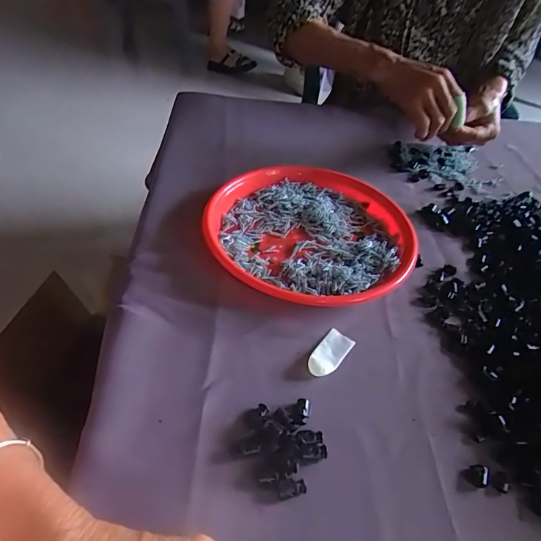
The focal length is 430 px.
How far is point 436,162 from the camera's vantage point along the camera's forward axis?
0.647 meters

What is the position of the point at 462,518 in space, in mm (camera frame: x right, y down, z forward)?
(139, 179, 309)

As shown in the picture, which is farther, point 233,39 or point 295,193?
point 233,39

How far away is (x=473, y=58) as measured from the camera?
728 mm

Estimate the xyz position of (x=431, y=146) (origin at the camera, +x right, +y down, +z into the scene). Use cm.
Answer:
(25.5, -19.5, 67.7)

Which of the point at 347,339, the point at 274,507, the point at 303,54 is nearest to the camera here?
the point at 274,507

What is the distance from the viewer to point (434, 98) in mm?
552

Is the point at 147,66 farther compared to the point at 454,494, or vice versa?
the point at 147,66

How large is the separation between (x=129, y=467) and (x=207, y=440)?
58mm

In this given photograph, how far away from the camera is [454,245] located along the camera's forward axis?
0.523 metres

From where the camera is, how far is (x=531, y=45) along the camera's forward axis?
720 mm

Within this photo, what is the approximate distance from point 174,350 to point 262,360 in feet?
0.261

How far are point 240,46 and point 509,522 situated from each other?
107.17 inches

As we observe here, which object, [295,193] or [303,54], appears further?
[303,54]

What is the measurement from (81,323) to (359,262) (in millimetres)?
536

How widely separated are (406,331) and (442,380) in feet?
0.190

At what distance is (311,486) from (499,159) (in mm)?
593

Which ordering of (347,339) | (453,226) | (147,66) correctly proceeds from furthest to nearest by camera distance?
(147,66) > (453,226) > (347,339)

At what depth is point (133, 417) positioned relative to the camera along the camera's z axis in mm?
339

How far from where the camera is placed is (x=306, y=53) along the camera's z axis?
654 mm

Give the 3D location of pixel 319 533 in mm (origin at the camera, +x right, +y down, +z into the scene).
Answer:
(34, 180, 293)

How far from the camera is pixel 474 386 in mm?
379

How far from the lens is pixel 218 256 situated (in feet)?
1.432
